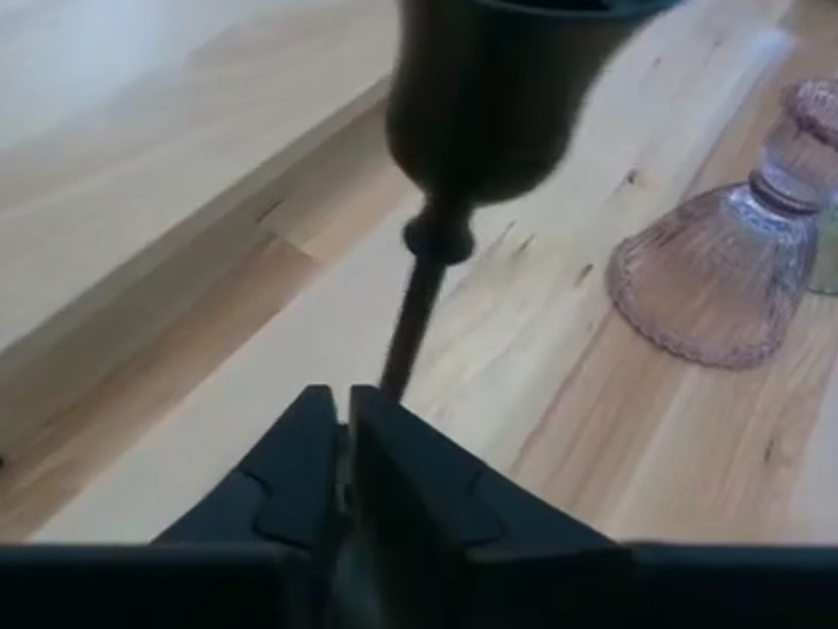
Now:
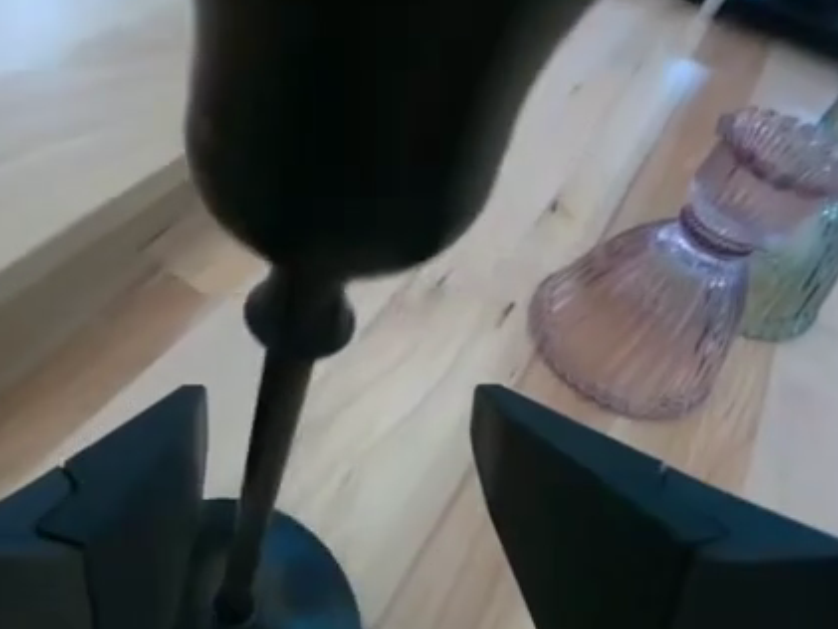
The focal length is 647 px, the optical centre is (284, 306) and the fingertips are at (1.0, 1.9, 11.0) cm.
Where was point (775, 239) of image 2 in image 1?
out of view
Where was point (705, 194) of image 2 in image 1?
[772, 158]
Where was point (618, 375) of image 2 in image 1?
[690, 327]
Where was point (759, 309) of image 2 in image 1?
[836, 267]
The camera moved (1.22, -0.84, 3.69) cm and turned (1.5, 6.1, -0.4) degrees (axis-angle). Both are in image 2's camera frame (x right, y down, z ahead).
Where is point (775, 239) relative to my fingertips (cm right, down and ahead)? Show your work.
Match in image 1: out of view, so can't triangulate
Estimated depth ≈ 18.8 cm
Right of the camera ≈ 14.5 cm
Down from the camera ≈ -1.9 cm
Offset = (right, down, depth) − fingertips = (14.5, -1.9, 18.8) − (1.0, 1.9, 11.0) = (13.5, -3.8, 7.8) cm
Between the fingers? no
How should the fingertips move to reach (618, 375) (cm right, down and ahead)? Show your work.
Match in image 1: (690, 327)
Lens distortion: small
Without the rotation = (690, 327) rotated by (-1.5, -6.1, 0.4) degrees = (600, 345)
Shift in y = 345 − 375 = -30 px
Pixels from centre = 345 − 306 = 39 px
Depth = (focal length × move down − pixels from centre × move ahead) ÷ shift = (647 × (-0.84) − 39 × 3.69) ÷ (-30) = (-543.48 − 143.91) ÷ (-30) = -687.39 ÷ (-30) = 22.9 cm
Right of the camera = (x − centre x) × depth ÷ focal length = (618 − 284) × 22.9 ÷ 647 = 11.8 cm
Down from the camera = (y − centre y) × depth ÷ focal length = (375 − 306) × 22.9 ÷ 647 = 2.4 cm
Offset = (right, down, depth) − fingertips = (11.8, 2.4, 22.9) − (1.0, 1.9, 11.0) = (10.8, 0.5, 11.9) cm
Between the fingers? no
